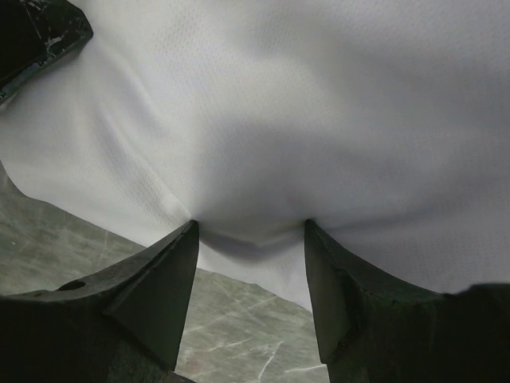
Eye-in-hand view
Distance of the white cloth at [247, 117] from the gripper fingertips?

around 57 millimeters

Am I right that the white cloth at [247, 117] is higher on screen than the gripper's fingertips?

yes

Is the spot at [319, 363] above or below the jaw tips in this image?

below

